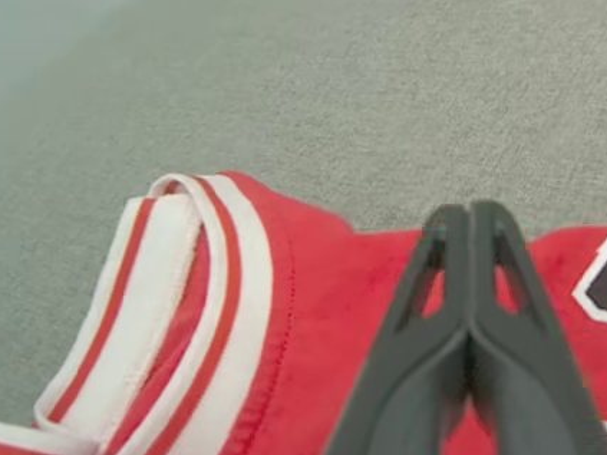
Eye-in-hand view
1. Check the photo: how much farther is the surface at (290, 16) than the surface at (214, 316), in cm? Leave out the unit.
20.1
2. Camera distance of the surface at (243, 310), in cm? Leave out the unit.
18.7
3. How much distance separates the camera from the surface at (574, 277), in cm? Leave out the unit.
14.0
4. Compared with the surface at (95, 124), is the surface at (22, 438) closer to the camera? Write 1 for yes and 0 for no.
1
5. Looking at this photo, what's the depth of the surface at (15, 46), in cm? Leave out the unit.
88.5
